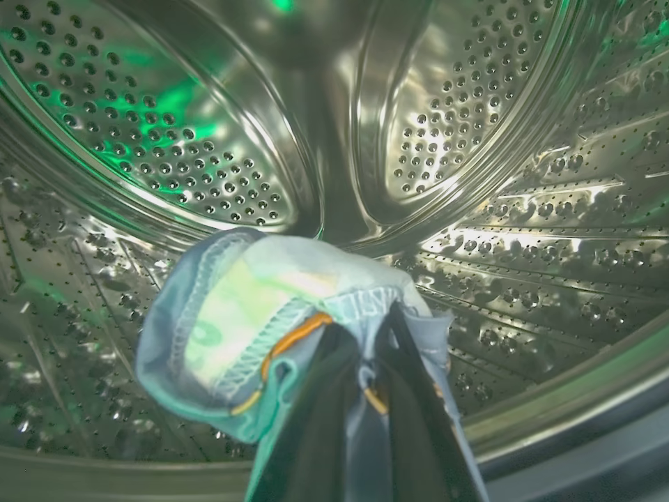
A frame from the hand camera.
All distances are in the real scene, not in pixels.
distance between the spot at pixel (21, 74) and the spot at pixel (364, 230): 33.1 cm.
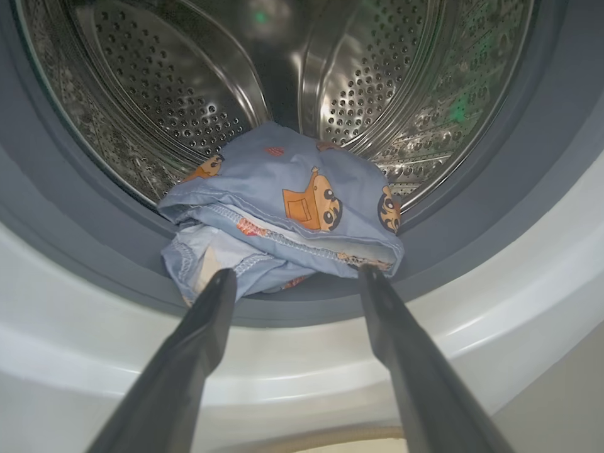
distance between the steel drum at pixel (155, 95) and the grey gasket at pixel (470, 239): 44.8 cm.
